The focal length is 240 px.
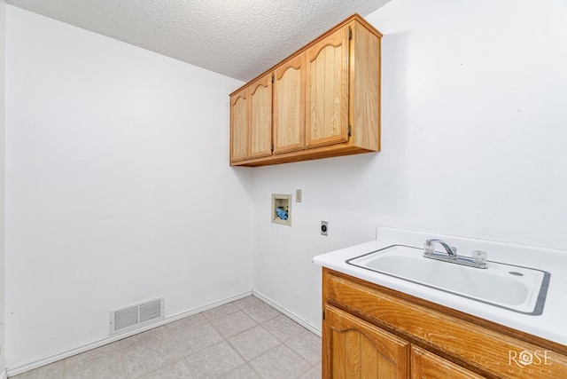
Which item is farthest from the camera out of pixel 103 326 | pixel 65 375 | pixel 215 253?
pixel 215 253

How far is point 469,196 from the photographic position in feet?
4.03

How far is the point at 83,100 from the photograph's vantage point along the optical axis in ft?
5.89

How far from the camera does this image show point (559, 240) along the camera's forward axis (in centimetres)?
100

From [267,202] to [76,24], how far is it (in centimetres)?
208

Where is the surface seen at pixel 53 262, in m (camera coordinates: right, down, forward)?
(-1.64, 0.52, 1.69)

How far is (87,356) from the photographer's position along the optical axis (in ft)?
5.66

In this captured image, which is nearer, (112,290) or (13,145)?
(13,145)

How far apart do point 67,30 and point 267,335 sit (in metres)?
2.78

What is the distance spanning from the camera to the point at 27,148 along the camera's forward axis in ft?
5.29

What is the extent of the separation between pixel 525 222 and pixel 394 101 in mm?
918

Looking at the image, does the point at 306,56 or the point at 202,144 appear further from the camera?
the point at 202,144

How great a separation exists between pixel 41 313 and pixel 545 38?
129 inches

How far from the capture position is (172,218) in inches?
86.9

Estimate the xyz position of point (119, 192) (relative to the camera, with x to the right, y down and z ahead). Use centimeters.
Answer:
(-134, 2, 194)

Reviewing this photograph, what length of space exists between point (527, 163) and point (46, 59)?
2.94 m

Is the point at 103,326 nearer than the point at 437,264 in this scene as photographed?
No

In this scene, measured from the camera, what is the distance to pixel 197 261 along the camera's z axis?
7.74 ft

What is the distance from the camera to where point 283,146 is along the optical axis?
1.85 meters

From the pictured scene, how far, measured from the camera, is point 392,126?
153 centimetres

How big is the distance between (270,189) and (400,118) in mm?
1419

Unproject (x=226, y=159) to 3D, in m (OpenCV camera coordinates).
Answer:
(-0.61, -0.32, 2.55)

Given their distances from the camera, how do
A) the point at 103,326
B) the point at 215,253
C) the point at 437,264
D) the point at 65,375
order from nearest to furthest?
1. the point at 437,264
2. the point at 65,375
3. the point at 103,326
4. the point at 215,253
